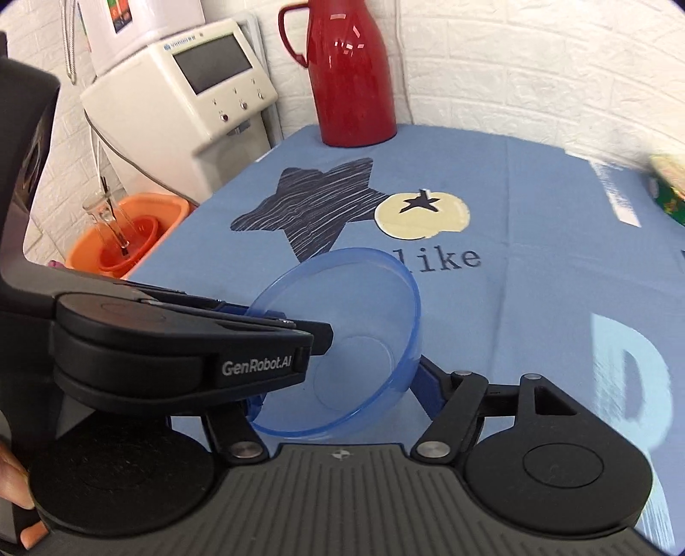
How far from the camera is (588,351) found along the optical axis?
19.4 centimetres

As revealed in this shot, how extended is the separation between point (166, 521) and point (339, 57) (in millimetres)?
524

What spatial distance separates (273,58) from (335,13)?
0.764ft

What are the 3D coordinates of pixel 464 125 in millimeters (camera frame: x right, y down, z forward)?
(218, -275, 497)

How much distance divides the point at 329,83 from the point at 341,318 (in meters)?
0.422

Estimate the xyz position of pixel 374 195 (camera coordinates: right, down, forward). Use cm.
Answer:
(3.9, -10.2, 38.0)

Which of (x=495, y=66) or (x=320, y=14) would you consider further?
(x=495, y=66)

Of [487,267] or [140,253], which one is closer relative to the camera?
[487,267]

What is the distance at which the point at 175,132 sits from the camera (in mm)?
476

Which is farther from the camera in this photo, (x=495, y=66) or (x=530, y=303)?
(x=495, y=66)

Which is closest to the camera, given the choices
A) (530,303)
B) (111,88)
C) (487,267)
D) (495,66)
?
(530,303)

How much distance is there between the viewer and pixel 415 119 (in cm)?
53.0

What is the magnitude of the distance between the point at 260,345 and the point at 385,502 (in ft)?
0.184

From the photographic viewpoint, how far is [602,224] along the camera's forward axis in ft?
0.940

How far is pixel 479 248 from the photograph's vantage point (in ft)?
0.955

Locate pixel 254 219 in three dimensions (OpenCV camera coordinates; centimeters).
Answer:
(-10.9, -7.4, 38.0)

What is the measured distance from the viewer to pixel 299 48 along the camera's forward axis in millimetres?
501

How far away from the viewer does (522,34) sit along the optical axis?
32.7 cm

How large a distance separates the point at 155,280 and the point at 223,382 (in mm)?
326

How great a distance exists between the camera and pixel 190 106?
0.429 metres

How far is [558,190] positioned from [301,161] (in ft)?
1.255

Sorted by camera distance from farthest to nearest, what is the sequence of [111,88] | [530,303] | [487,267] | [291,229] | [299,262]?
[111,88] → [291,229] → [299,262] → [487,267] → [530,303]

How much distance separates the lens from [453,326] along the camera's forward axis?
0.779 ft
